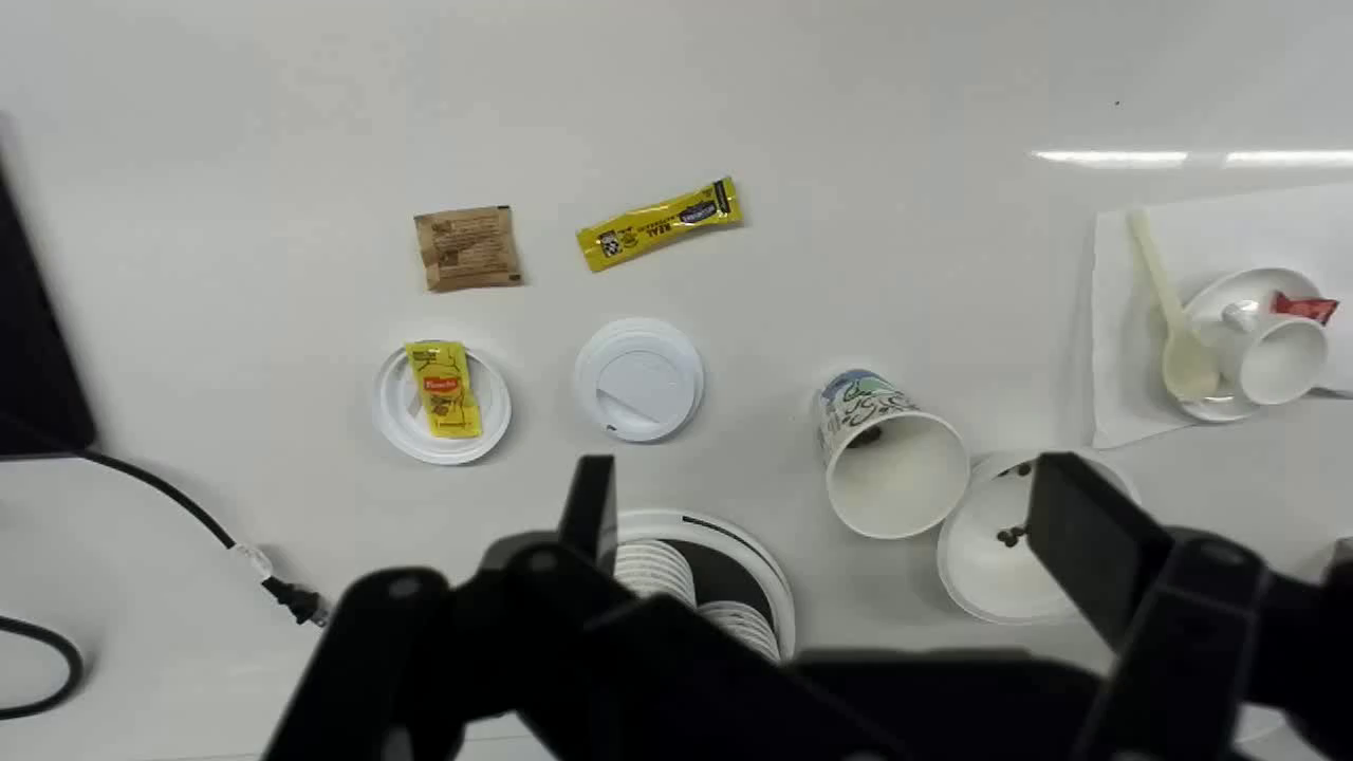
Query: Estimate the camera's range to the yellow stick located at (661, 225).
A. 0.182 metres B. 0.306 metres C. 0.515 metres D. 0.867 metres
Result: C. 0.515 metres
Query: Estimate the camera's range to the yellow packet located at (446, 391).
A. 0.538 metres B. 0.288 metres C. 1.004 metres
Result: A. 0.538 metres
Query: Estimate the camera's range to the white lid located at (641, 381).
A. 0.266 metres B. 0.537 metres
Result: B. 0.537 metres
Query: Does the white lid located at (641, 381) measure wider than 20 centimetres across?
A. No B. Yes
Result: A. No
